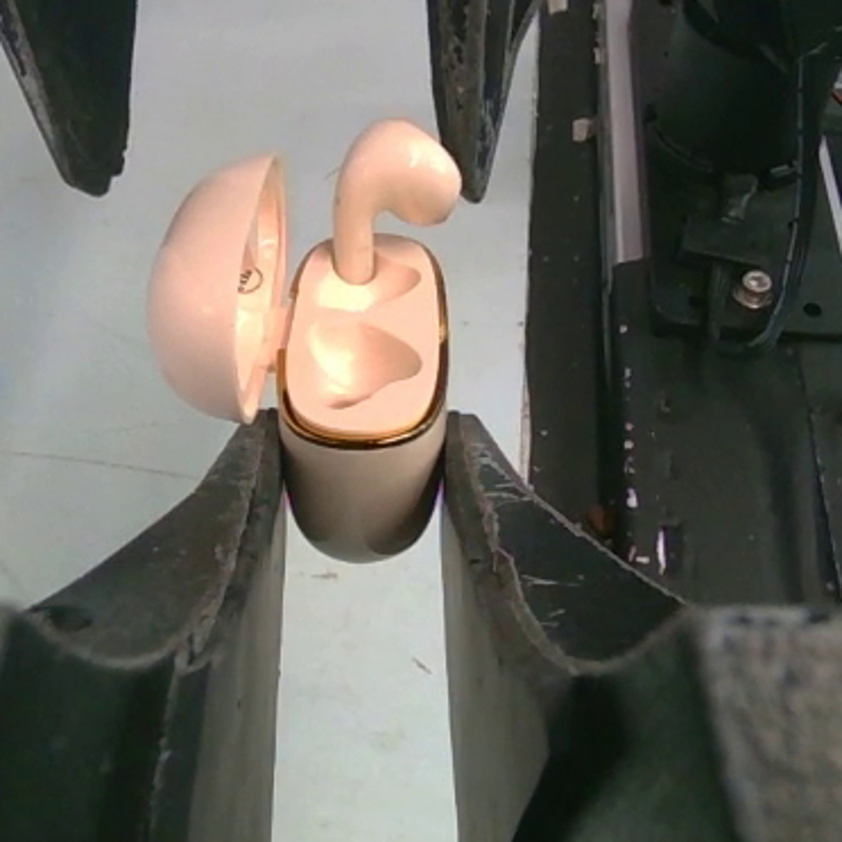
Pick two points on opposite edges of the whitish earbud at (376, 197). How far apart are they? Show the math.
Actual span ≈ 2.1 cm
Endpoints: (333, 234), (440, 144)
Apparent span = sqrt((440 - 333)^2 + (234 - 144)^2) = 140 px
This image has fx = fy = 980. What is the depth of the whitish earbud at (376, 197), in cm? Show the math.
Distance from the camera = focal length * actual span / apparent span = 980 * 2.1 / 140 = 14.7 cm
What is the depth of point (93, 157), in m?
0.177
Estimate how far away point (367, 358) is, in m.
0.132
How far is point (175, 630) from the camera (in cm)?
7.0
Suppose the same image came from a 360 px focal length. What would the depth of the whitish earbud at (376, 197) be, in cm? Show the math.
Distance from the camera = focal length * actual span / apparent span = 360 * 2.1 / 140 = 5.4 cm
